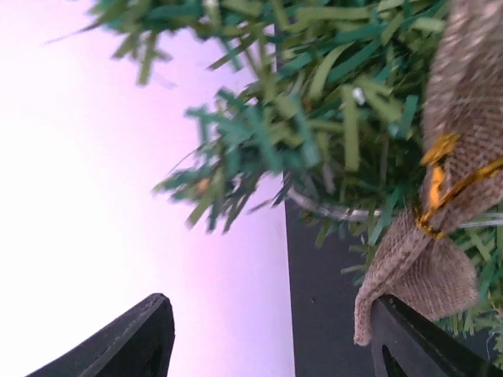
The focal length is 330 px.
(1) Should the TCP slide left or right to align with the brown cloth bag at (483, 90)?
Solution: right
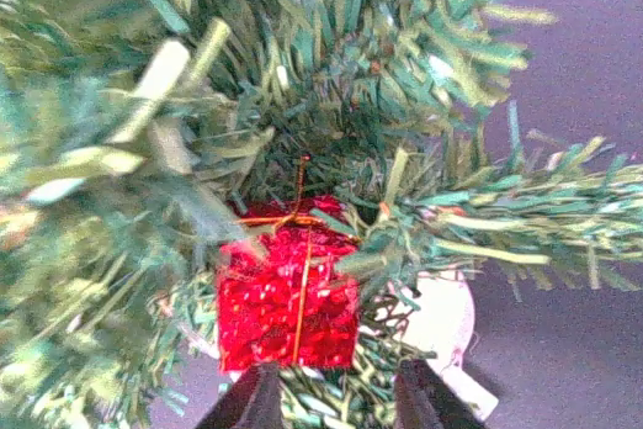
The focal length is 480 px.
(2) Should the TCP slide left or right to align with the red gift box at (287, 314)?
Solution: left
